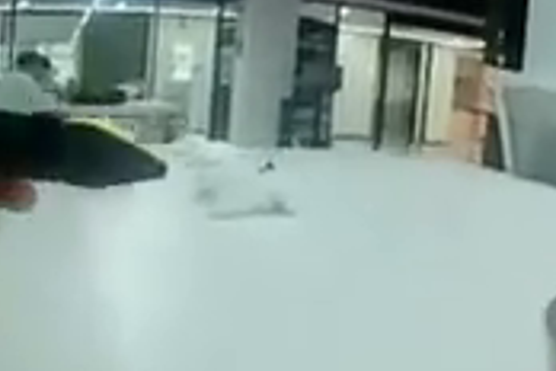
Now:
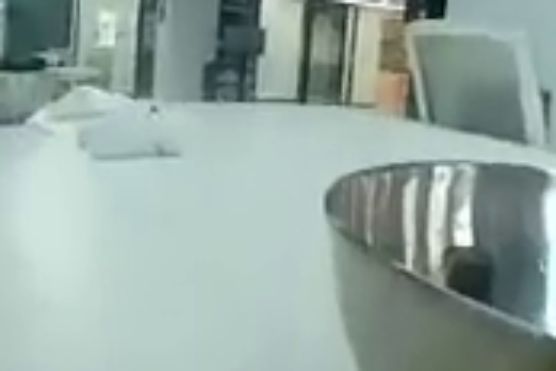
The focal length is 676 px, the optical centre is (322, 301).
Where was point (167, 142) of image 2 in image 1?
[282, 198]
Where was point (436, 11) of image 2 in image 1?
[514, 54]
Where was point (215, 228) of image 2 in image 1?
[358, 296]
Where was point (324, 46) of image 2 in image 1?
[399, 83]
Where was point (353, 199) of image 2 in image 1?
out of view
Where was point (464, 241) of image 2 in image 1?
out of view
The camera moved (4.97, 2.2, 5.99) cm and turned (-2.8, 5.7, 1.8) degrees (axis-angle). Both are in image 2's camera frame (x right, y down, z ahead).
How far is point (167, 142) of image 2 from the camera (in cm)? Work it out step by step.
Match in image 1: (282, 198)
Lens distortion: too large to triangulate
Estimated depth ≈ 81.4 cm
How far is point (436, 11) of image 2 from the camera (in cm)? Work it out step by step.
Match in image 1: (514, 54)
Lens distortion: too large to triangulate
Estimated depth ≈ 361.6 cm
